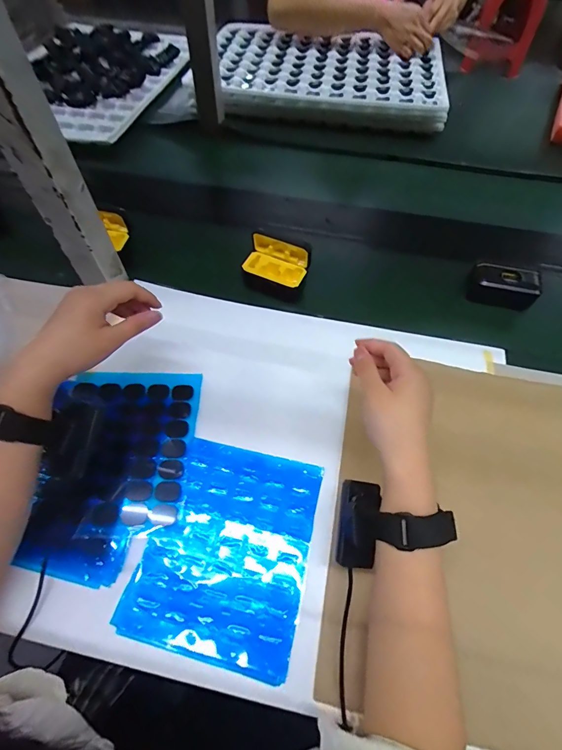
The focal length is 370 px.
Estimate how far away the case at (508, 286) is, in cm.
50.6
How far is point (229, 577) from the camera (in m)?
0.353
